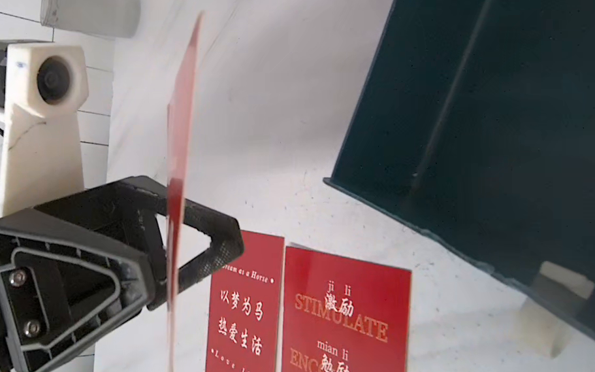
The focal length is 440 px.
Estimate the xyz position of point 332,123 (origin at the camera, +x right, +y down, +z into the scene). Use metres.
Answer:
(0.021, -0.041, 0.329)

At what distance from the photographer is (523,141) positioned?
23.8cm

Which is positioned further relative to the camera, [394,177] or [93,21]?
[93,21]

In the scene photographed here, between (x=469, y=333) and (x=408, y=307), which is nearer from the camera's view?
(x=469, y=333)

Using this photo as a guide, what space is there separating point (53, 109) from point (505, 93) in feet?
0.713

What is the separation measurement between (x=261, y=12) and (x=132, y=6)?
13.38 inches

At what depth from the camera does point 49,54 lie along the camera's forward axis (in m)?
0.183

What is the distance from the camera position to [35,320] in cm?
15.9

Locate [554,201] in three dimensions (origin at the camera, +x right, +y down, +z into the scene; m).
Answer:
(0.104, 0.006, 0.227)

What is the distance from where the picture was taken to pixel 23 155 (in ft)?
0.594

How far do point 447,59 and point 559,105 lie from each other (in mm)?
50

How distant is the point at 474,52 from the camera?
0.257m

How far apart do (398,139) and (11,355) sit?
0.211 metres

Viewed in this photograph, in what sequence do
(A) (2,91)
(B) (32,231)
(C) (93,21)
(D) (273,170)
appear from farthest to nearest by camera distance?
1. (C) (93,21)
2. (D) (273,170)
3. (A) (2,91)
4. (B) (32,231)

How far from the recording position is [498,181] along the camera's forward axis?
245 mm

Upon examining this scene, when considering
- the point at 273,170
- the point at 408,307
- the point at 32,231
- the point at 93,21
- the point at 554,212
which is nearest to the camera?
the point at 32,231

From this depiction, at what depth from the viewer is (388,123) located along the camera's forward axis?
0.242m

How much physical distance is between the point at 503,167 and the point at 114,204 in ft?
0.623

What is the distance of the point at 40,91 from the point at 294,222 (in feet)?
0.693

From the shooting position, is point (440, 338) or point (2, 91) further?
point (440, 338)

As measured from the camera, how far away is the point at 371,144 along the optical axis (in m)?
0.242

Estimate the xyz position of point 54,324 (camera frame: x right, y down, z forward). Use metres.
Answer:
(-0.099, 0.054, 0.162)

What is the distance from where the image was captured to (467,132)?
0.839 feet
